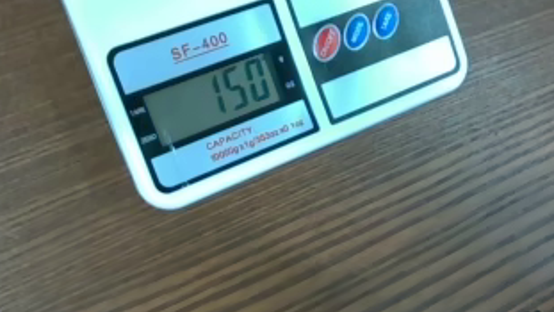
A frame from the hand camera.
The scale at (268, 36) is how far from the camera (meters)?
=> around 0.223 m
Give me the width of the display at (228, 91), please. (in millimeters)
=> around 20 mm
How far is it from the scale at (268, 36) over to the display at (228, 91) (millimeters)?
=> around 27 mm
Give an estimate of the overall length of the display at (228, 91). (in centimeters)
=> around 4.9 cm
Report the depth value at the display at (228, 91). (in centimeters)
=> around 21.8 cm
